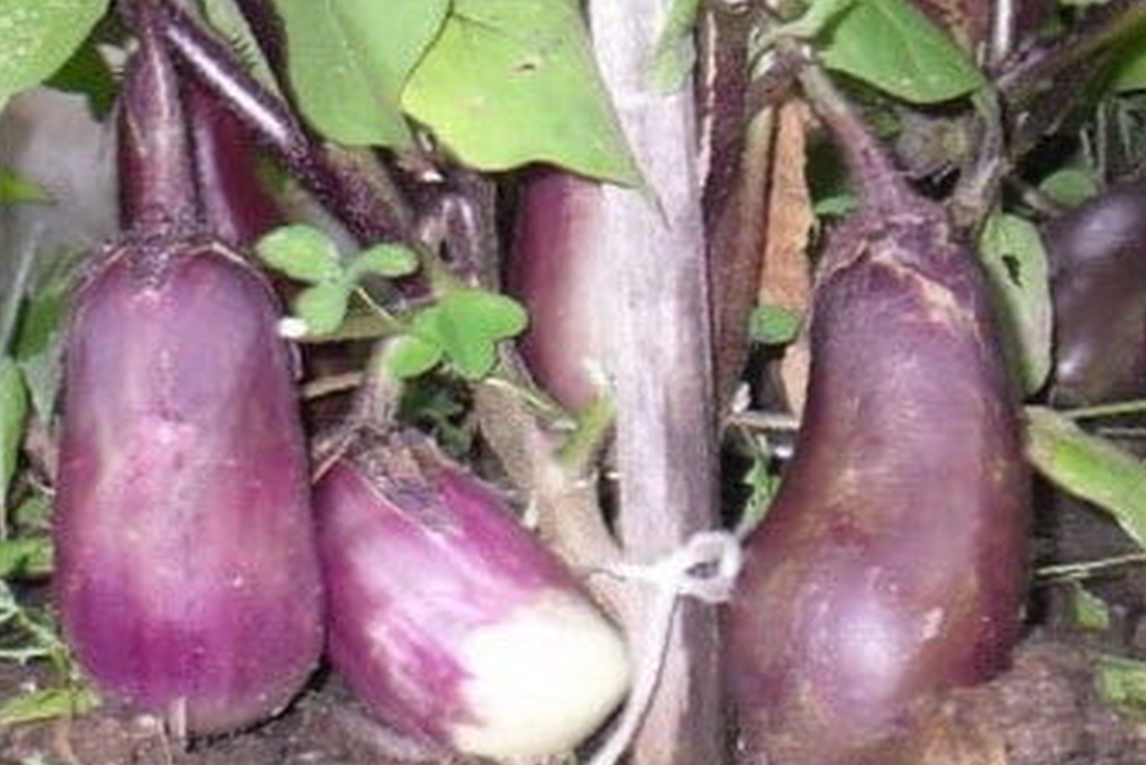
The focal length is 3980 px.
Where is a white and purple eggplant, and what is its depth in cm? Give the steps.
Location: (183, 457)
Edge pixels: (149, 25), (204, 732)
Apparent size = sqrt((204 - 149)^2 + (732 - 25)^2) = 709 px
Actual size ≈ 18.7 cm
Distance from the camera = focal length * actual size / apparent size = 3980 * 18.7 / 709 = 105.0 cm
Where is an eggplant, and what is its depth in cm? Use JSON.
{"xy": [883, 512], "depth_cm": 103.2}
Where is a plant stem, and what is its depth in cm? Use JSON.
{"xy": [156, 128], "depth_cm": 109.0}
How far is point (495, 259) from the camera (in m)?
1.120
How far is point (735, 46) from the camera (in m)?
1.027
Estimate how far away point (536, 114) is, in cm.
100.9
